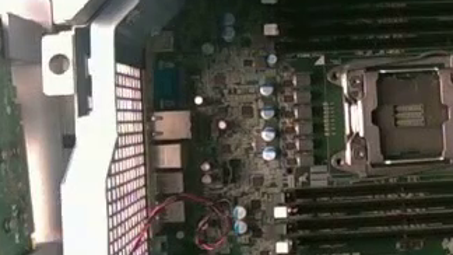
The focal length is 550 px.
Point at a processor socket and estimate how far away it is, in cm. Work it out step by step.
Pixel: (404, 114)
Endpoints: (403, 59), (408, 165)
Apparent size = √((408 - 403)² + (165 - 59)²) = 106 px
Actual size ≈ 6.9 cm
Distance from the camera = focal length × actual size / apparent size = 550 × 6.9 / 106 = 35.8 cm
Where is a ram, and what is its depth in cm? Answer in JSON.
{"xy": [401, 191], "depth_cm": 35.8}
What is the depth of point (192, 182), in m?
0.35
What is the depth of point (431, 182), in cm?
35.9
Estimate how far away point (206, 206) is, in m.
0.35
